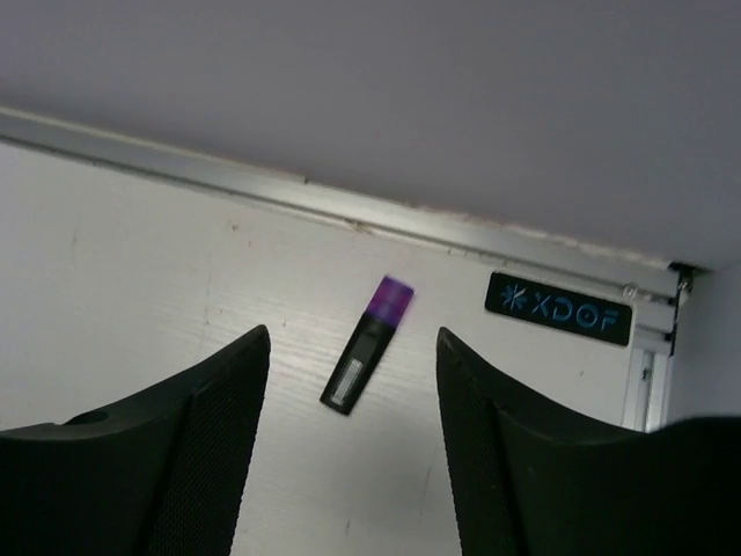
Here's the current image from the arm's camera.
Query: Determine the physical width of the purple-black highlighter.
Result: The purple-black highlighter: about 2.7 centimeters.
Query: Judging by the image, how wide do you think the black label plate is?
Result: About 3.2 centimeters across.
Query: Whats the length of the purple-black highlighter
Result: My estimate is 10.5 centimeters.
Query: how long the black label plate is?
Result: 11.1 centimeters.
